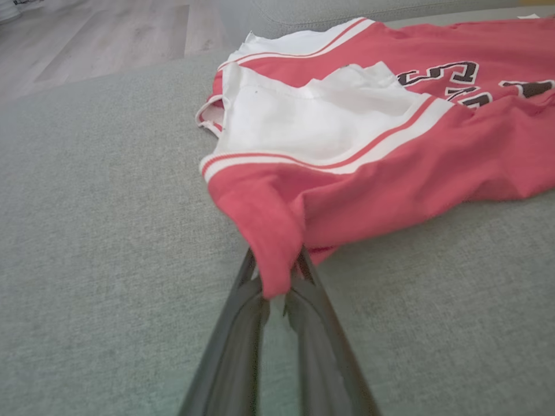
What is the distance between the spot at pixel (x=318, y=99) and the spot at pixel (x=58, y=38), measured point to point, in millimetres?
2265 mm.
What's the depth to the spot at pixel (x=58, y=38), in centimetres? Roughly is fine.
170 cm.
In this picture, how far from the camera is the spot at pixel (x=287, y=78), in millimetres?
221 mm.
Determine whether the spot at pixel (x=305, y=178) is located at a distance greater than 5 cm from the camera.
Yes.
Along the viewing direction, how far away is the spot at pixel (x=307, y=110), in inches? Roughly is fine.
7 in.
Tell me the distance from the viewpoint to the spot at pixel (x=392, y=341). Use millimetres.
111 mm.
